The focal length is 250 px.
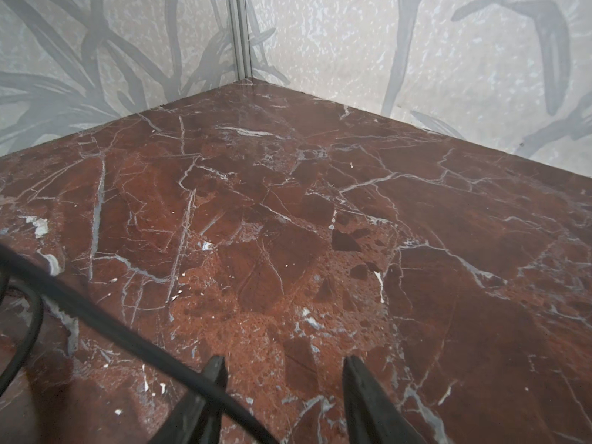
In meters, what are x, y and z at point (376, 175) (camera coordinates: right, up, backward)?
(0.097, 0.053, -0.312)

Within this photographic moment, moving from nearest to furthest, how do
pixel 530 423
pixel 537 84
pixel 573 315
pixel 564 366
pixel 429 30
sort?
1. pixel 530 423
2. pixel 564 366
3. pixel 573 315
4. pixel 537 84
5. pixel 429 30

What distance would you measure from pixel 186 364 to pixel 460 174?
13.42 inches

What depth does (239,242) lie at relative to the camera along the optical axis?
0.768ft

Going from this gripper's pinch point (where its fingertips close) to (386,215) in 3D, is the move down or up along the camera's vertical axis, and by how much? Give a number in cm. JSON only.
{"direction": "up", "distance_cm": 5.7}

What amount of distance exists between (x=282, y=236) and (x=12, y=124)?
0.520 metres

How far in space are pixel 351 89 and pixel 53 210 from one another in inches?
19.62

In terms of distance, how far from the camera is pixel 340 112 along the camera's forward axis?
447 millimetres

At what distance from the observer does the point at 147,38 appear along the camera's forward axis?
482mm

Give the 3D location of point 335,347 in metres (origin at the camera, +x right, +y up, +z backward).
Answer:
(0.026, -0.079, -0.170)

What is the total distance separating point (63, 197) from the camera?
0.280 m

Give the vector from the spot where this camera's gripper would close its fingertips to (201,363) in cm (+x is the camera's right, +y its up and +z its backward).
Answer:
(-5.5, -3.6, -6.6)

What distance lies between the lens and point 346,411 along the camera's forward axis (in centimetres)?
9.0

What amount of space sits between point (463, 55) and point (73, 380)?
20.92 inches

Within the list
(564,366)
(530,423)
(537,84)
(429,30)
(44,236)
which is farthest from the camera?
(429,30)

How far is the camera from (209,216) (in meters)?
0.259

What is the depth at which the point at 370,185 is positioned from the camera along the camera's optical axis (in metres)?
0.298

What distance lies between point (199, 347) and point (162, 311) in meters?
0.043

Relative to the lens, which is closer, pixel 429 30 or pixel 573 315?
pixel 573 315

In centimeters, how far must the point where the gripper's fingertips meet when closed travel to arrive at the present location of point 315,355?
8.1

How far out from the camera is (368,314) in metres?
0.187

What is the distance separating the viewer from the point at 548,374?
163 mm

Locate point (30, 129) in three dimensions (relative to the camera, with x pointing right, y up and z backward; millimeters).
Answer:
(-469, 153, -412)

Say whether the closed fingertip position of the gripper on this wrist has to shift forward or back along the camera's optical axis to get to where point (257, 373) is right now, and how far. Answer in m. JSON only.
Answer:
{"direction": "forward", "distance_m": 0.063}

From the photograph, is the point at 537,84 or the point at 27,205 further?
the point at 537,84

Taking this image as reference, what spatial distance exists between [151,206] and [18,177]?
21.4 centimetres

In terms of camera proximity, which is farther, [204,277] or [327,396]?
[204,277]
